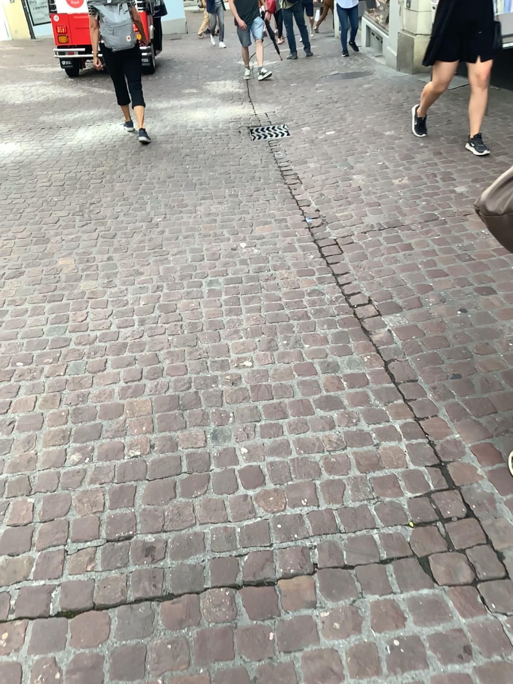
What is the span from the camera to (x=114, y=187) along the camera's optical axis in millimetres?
4383

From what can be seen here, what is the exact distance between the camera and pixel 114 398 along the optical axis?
2.25 m

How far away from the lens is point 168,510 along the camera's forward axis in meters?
1.78

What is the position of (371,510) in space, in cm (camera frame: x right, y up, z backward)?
(36, -54, -174)

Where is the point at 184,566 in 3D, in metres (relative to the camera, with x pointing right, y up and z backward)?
(-0.20, -0.66, -1.60)

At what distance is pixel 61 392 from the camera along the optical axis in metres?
2.29

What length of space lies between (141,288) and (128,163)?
2338 mm

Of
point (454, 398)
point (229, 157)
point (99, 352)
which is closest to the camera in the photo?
point (454, 398)

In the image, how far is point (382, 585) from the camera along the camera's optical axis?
1.52 metres

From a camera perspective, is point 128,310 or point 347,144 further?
point 347,144

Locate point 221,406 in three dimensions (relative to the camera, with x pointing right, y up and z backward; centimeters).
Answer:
(-13, -28, -218)

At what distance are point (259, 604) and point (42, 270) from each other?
2.39 meters

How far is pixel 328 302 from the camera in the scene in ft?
9.16

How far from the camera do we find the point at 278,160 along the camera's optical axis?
4766mm

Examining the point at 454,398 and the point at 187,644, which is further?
the point at 454,398

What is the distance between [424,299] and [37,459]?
1.83m

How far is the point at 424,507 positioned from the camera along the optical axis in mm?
1733

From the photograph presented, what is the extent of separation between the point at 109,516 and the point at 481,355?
5.05 ft

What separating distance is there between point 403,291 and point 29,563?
78.8 inches

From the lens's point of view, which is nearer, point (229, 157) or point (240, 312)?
point (240, 312)

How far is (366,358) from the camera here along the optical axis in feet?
7.84

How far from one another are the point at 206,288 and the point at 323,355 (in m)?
0.84

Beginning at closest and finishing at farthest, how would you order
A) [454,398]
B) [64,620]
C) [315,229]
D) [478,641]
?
[478,641]
[64,620]
[454,398]
[315,229]
